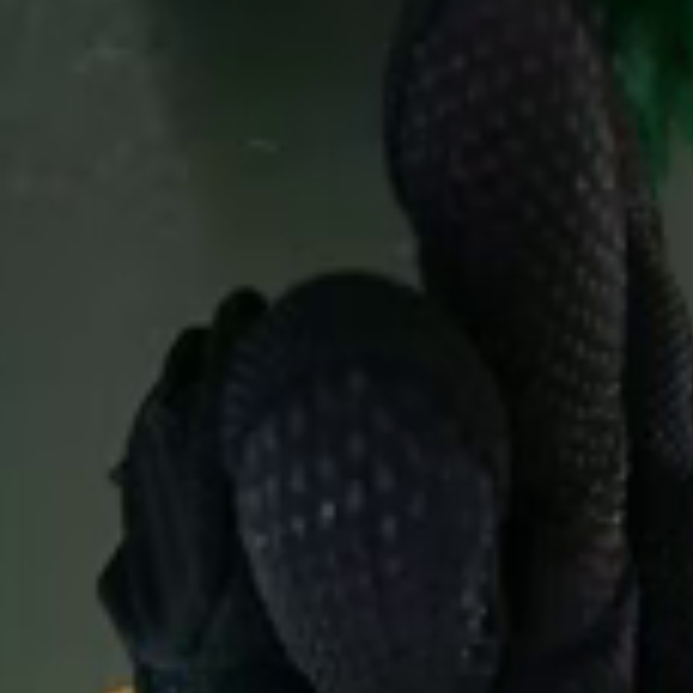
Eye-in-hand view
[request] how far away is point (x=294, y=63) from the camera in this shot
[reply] About 12.8 centimeters.
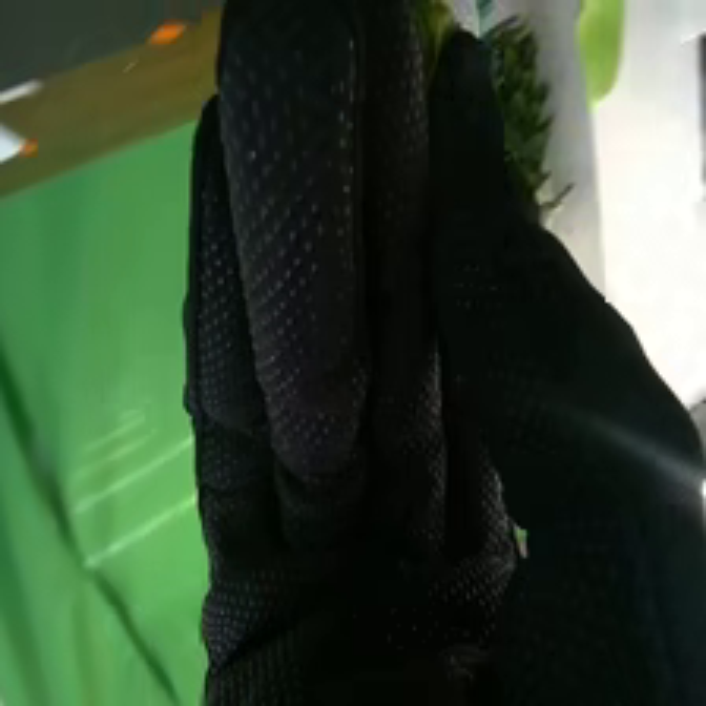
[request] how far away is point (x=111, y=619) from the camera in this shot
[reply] About 119.8 centimeters.
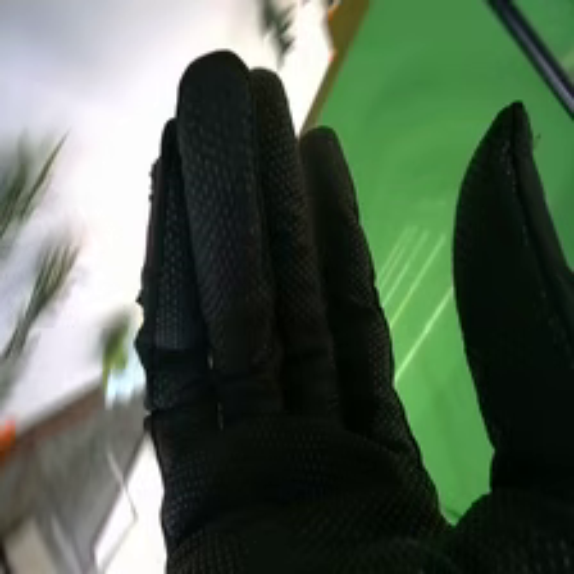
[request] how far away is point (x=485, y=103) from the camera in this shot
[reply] About 115.0 centimeters.
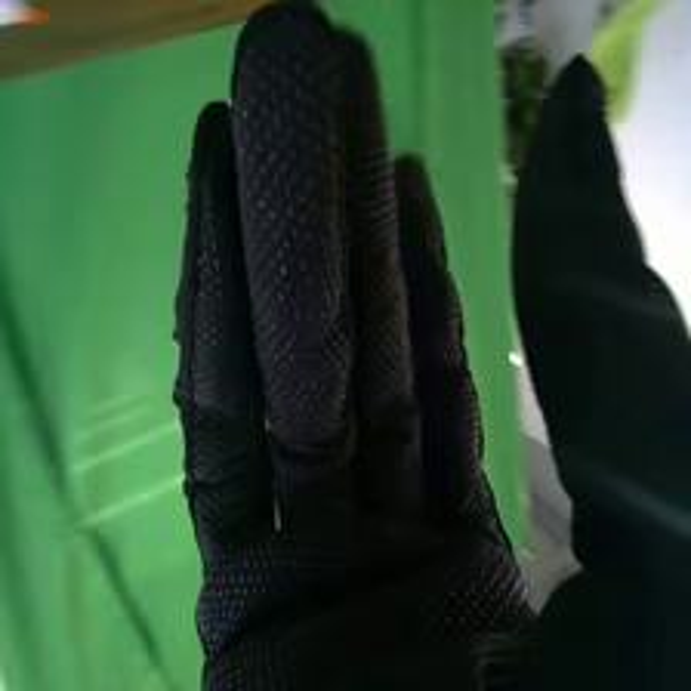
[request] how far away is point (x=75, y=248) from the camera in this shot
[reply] About 103.4 centimeters.
